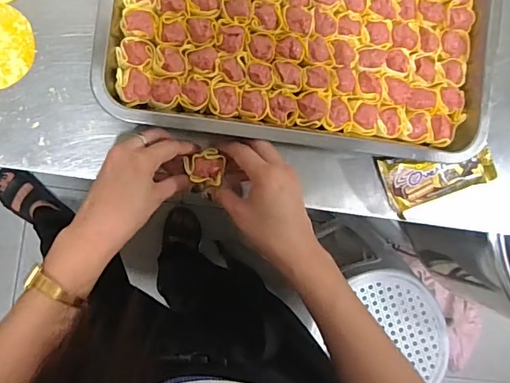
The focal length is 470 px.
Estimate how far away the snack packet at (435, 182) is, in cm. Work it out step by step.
Edge pixels: (383, 189), (489, 150)
Actual size ≈ 11.9 cm
Size in the image = √((489 - 383)² + (189 - 150)²) = 113 px
Distance = focal length × actual size / size in the image = 470 × 11.9 / 113 = 49.5 cm
